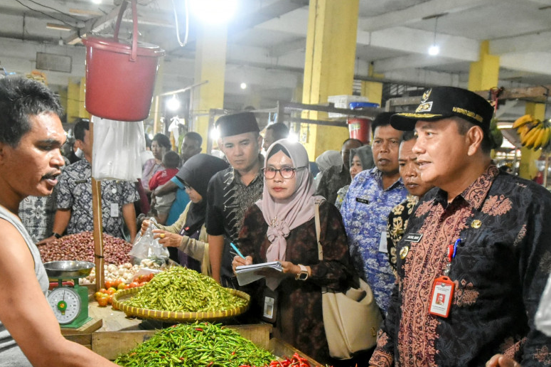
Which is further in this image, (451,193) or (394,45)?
(394,45)

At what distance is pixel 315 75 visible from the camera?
850 cm

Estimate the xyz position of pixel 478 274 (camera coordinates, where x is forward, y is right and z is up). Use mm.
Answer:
(1952, 728, -325)

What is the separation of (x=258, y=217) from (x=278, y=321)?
2.20 feet

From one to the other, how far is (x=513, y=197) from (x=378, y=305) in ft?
4.71

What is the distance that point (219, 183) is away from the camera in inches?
162

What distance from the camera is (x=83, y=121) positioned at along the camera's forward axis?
5.46 meters

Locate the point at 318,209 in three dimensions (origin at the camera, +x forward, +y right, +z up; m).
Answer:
(3.23, 0.25, -0.15)

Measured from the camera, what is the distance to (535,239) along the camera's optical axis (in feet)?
6.26

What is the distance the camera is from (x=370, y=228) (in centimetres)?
360

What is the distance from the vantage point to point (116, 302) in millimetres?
3141

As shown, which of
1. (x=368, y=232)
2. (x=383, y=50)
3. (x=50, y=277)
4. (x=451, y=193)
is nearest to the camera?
(x=451, y=193)

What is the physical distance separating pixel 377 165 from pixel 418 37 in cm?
1289

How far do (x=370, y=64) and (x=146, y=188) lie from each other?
529 inches

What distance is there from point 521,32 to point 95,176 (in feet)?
46.0

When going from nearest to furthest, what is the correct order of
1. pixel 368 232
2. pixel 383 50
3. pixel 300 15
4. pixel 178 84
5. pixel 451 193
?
pixel 451 193, pixel 368 232, pixel 300 15, pixel 383 50, pixel 178 84

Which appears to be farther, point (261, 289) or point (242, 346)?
point (261, 289)

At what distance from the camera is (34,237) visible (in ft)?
17.5

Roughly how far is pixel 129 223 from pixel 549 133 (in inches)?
181

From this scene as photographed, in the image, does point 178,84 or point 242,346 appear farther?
point 178,84

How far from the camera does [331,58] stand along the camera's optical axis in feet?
27.7

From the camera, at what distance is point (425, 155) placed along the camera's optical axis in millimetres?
2241

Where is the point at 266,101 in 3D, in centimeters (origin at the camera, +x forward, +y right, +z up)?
(2711, -44, 397)
